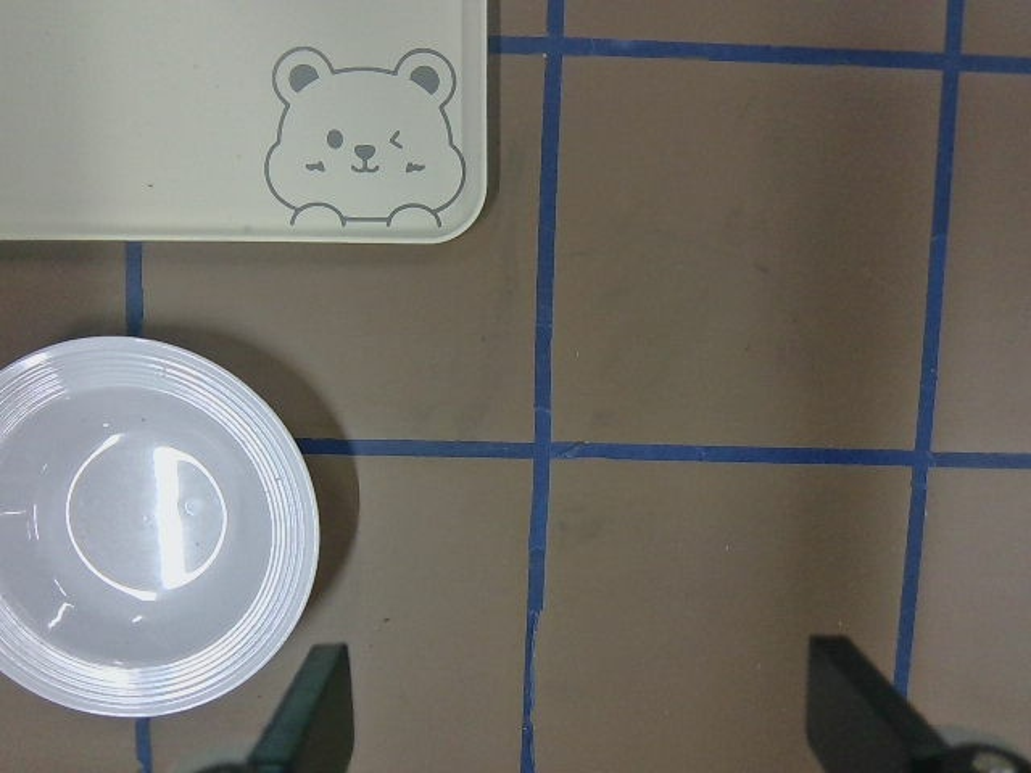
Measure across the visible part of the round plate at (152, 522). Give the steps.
Real size ≈ 22.4 cm
Edges: (160, 343), (160, 715)
Apparent size = 715 - 343 = 372 px
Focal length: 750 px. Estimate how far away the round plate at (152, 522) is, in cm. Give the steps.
Distance = focal length · real size / apparent size = 750 · 22.4 / 372 = 45.2 cm
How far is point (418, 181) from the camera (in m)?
0.439
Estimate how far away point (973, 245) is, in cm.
45.4
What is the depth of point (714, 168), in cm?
44.5
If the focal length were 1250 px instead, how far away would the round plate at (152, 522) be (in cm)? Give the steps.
Distance = focal length · real size / apparent size = 1250 · 22.4 / 372 = 75.3 cm
